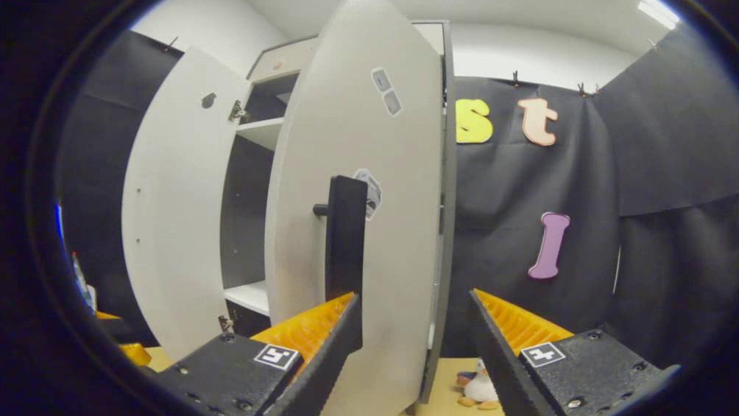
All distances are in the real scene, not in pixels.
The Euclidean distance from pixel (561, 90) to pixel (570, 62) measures 32.4 centimeters.
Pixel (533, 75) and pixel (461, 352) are 149.6 centimeters apart.
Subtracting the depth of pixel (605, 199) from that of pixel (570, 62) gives 9.5 centimeters.
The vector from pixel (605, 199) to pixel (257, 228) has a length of 124.1 centimeters.
